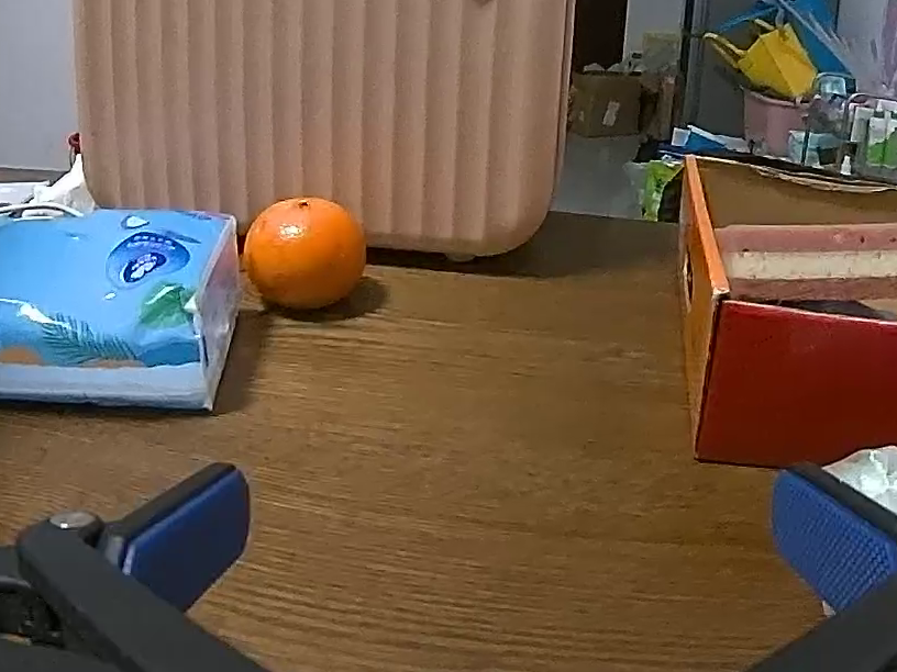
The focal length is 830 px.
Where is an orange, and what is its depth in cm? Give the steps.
Pixel: (307, 245)
Endpoints: (304, 198), (304, 310)
Apparent size = 310 - 198 = 112 px
Actual size: about 5.8 cm
Distance from the camera = focal length * actual size / apparent size = 830 * 5.8 / 112 = 43.0 cm
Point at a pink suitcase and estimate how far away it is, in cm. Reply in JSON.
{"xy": [343, 18], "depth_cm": 43.0}
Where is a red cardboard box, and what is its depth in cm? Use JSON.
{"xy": [783, 384], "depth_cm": 29.6}
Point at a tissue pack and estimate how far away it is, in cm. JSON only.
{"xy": [118, 310], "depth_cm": 30.3}
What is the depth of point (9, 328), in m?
0.289
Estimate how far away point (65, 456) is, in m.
0.284
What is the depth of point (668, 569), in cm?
25.8
